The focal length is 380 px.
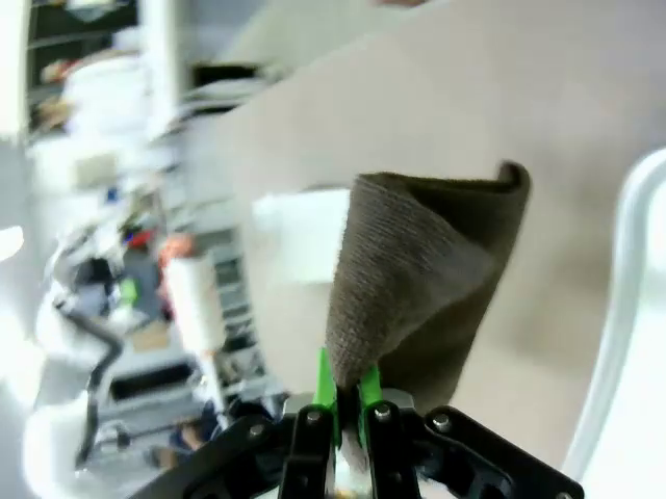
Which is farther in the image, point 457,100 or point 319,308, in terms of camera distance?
point 319,308

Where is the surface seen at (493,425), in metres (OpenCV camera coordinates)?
(0.151, 0.159, 0.311)

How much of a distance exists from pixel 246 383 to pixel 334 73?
7.225 ft

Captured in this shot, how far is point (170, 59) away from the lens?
119.0cm

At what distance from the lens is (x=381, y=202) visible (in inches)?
4.60

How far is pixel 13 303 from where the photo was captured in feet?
9.37

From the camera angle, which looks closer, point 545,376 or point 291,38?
point 545,376

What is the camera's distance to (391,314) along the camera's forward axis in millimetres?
123

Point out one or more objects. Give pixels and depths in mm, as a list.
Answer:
- cloth (416,270): 121 mm
- worktop (500,104): 245 mm

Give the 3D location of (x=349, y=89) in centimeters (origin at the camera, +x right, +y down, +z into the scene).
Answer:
(1.7, -18.0, 38.5)

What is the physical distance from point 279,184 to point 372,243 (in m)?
0.49

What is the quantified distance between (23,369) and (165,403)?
2358 mm

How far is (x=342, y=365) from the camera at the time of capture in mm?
126

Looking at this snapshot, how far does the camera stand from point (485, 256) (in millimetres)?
135

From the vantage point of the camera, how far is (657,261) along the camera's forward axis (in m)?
0.17

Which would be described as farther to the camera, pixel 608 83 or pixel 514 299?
pixel 514 299

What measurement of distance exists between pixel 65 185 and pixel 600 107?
5.79 meters

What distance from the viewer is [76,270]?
0.50m
